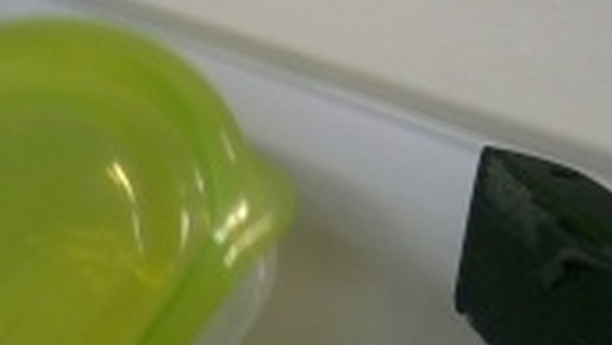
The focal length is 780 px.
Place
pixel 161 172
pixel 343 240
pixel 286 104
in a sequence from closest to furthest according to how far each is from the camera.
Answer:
pixel 161 172 < pixel 343 240 < pixel 286 104

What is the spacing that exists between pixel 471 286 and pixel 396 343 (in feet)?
0.238

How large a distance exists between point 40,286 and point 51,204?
17 mm

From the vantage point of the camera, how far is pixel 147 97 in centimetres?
14.4

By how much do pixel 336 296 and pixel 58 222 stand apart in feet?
0.236

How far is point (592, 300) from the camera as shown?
0.085 metres

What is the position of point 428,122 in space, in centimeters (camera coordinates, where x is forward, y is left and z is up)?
(20.6, -3.0, 1.3)

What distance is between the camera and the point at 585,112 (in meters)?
0.190

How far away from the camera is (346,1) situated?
22.0cm

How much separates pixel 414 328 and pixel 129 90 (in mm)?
82

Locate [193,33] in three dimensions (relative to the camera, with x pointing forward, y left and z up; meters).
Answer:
(0.231, 0.034, 0.042)

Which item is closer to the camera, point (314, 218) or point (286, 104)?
point (314, 218)

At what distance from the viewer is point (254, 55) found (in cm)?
22.4

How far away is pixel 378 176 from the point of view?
0.203 m

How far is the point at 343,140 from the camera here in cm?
21.1

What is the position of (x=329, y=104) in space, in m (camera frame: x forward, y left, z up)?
(0.218, -0.005, 0.019)

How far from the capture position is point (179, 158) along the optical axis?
136mm

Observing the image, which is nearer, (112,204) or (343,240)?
(112,204)

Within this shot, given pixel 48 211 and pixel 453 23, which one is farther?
pixel 453 23

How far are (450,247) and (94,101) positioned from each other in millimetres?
90

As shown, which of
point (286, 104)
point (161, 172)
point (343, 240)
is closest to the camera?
point (161, 172)

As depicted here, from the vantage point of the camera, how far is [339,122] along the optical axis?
21.4 cm

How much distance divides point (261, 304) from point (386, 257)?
3.1 cm
